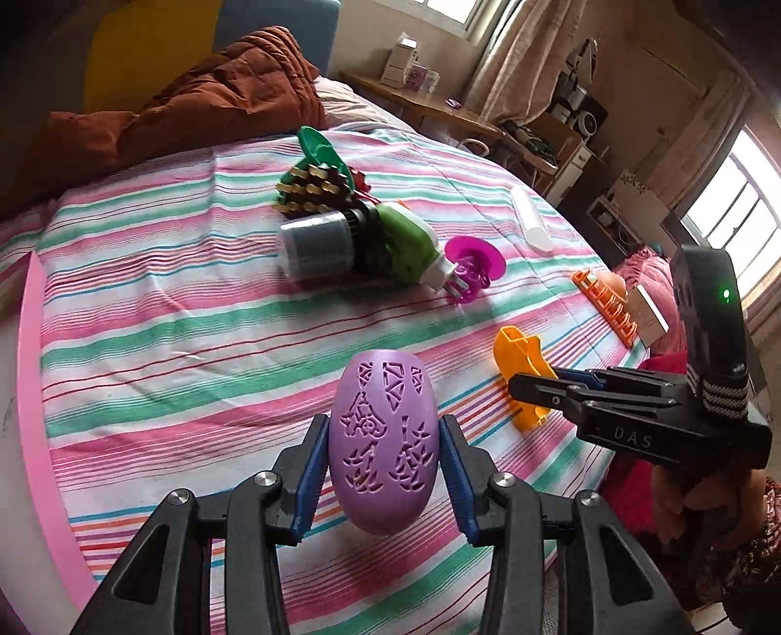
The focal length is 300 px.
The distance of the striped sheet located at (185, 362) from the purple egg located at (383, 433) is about 12cm.
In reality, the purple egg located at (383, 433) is 4cm wide.
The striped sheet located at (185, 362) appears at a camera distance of 14cm.
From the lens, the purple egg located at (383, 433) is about 10cm away.
